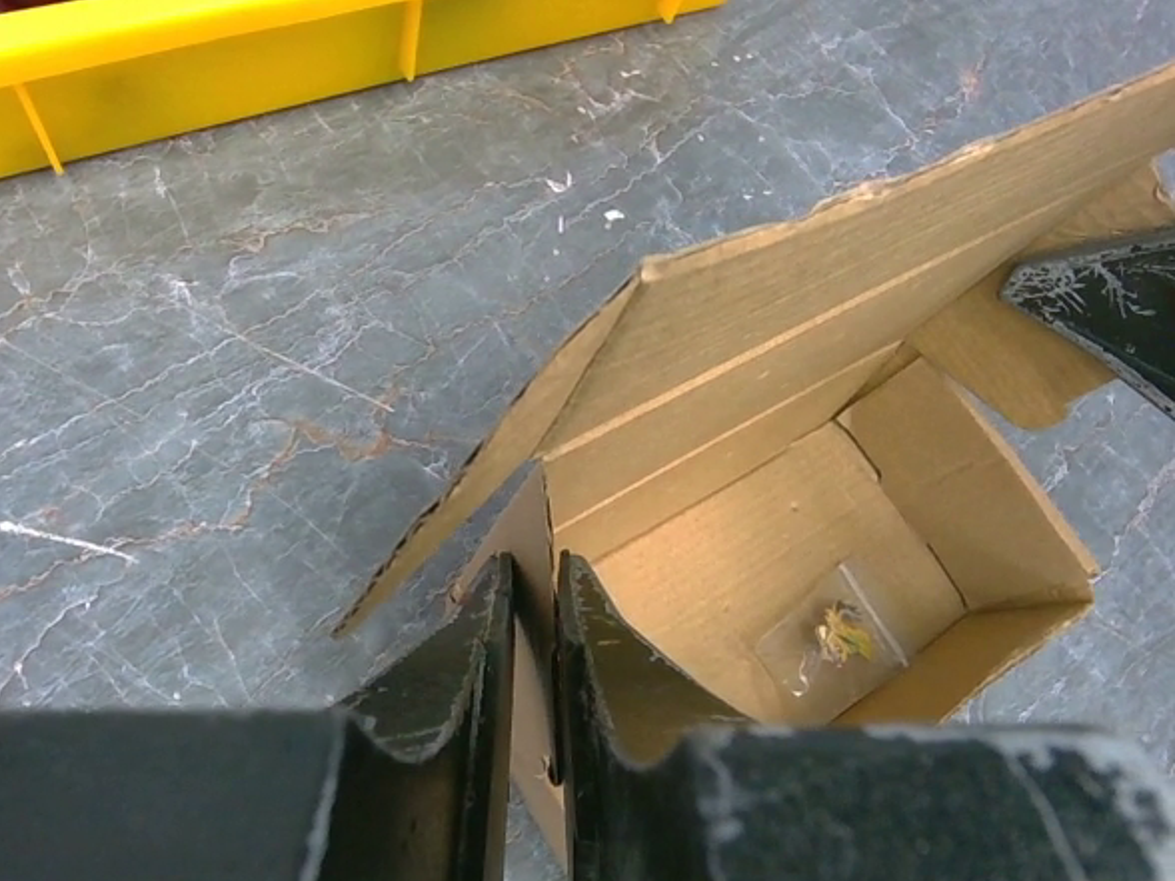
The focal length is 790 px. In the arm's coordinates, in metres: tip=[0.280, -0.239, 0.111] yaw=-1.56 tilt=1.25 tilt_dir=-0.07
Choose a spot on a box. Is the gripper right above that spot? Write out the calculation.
Box: at (716, 506)
Where the gripper would land: (458, 657)
Gap right in the picture: about 0.089 m
Gap up in the picture: about 0.055 m
Picture right, in the arm's axes = (cos(yaw), sin(yaw)) = (cos(-1.56), sin(-1.56)) = (0.011, -1.000)
Picture up, in the arm's axes = (-sin(yaw), cos(yaw)) = (1.000, 0.011)
Move = gap right * picture right + gap up * picture up = 0.089 * (0.011, -1.000) + 0.055 * (1.000, 0.011) = (0.056, -0.088) m
Target = tip + move = (0.280, -0.239) + (0.056, -0.088) = (0.336, -0.327) m
Length of the move = sqrt(0.056^2 + (-0.088)^2) = 0.104 m
Lined up (within 0.02 m)? 0.104 >= 0.02, so no
